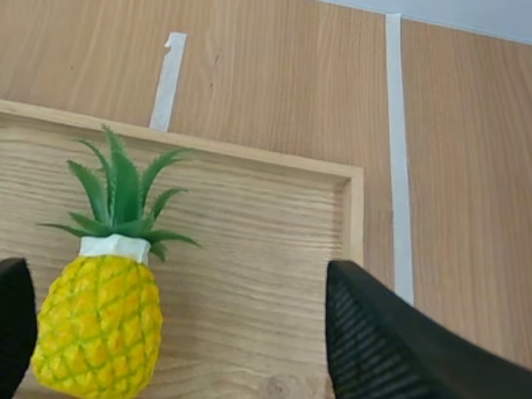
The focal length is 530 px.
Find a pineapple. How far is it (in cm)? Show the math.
Location: (102, 322)
Opposite edges: (65, 391), (141, 173)
Apparent span = sqrt((141 - 65)^2 + (391 - 173)^2) = 231 px
Physical span ≈ 10.1 cm
Depth = focal length * physical span / apparent span = 530 * 10.1 / 231 = 23.2 cm
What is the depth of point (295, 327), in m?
0.29
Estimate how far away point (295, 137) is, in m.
0.36
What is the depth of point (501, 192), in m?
0.37
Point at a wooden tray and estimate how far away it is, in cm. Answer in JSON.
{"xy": [240, 383], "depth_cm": 27.6}
